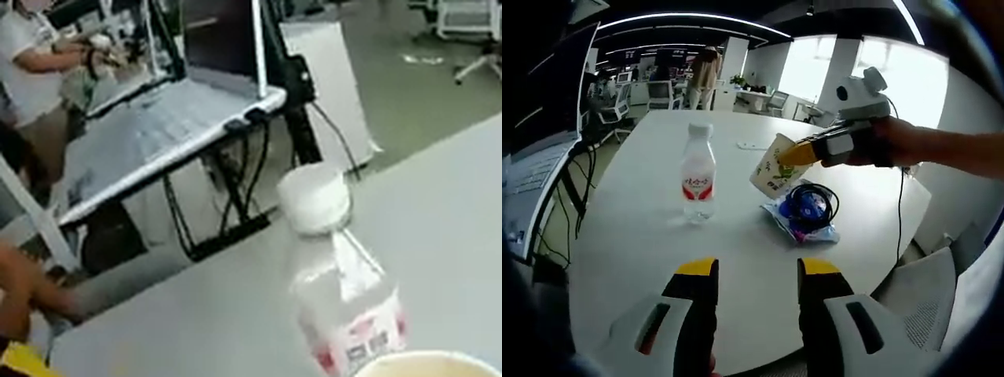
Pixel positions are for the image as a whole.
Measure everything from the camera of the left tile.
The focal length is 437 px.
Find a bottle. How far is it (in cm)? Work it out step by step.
Location: (341, 299)
Edge pixels: (289, 287), (368, 251)
Apparent size = √((368 - 289)² + (287 - 251)²) = 87 px
True size ≈ 4.4 cm
Distance = focal length × true size / apparent size = 437 × 4.4 / 87 = 22.1 cm
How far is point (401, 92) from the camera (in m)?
3.050
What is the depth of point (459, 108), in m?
2.531
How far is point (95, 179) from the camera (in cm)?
42.0
